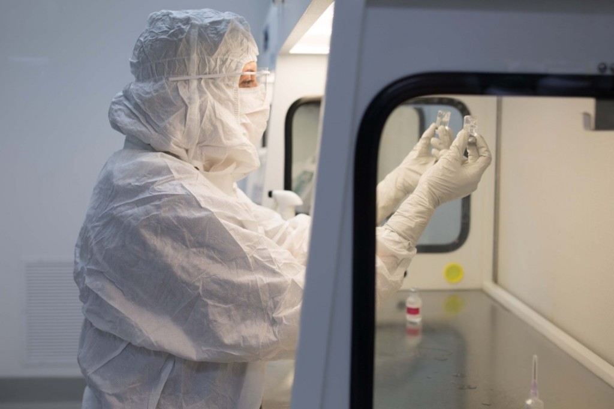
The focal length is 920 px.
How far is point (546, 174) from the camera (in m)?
1.65
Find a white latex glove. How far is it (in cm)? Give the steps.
Location: (441, 186)
Endpoints: (396, 232), (484, 141)
Span in the image = √((484 − 396)² + (232 − 141)²) = 127 px
True span ≈ 21.0 cm
Distance = focal length × true span / span in the image = 920 × 21.0 / 127 = 152.1 cm
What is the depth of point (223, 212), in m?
1.68
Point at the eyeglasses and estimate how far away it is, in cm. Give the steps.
Location: (241, 80)
Endpoints: (168, 78), (267, 83)
Span in the image = √((267 − 168)² + (83 − 78)²) = 99 px
True span ≈ 20.9 cm
Distance = focal length × true span / span in the image = 920 × 20.9 / 99 = 194.2 cm
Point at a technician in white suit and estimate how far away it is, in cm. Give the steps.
Location: (206, 234)
Endpoints: (148, 406), (246, 25)
Span in the image = √((246 − 148)² + (406 − 25)²) = 393 px
True span ≈ 72.3 cm
Distance = focal length × true span / span in the image = 920 × 72.3 / 393 = 169.3 cm
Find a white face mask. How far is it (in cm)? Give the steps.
Location: (253, 111)
Endpoints: (252, 87), (255, 144)
Span in the image = √((255 − 252)² + (144 − 87)²) = 57 px
True span ≈ 11.7 cm
Distance = focal length × true span / span in the image = 920 × 11.7 / 57 = 188.8 cm
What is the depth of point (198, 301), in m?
1.63
